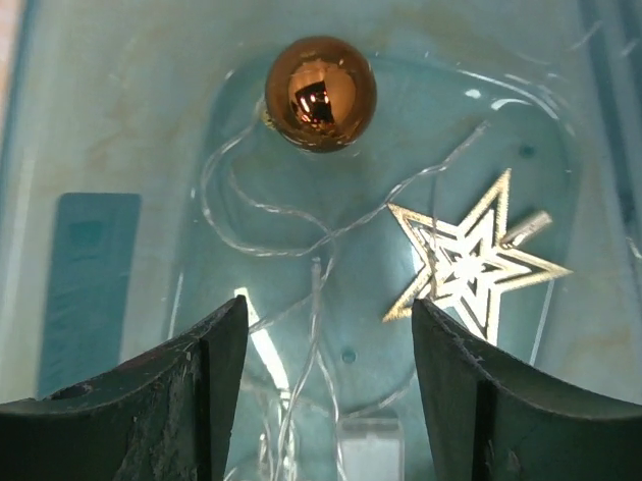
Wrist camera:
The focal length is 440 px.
Assuming the axes x right, y down, z forward, what is the location of the shiny copper bauble in cm relative to the camera?
[-0.8, -6.6, 17.7]
where is the gold star relative to the camera? answer as x, y, z in cm, using x right, y down, z forward.
[6.7, 1.1, 22.1]
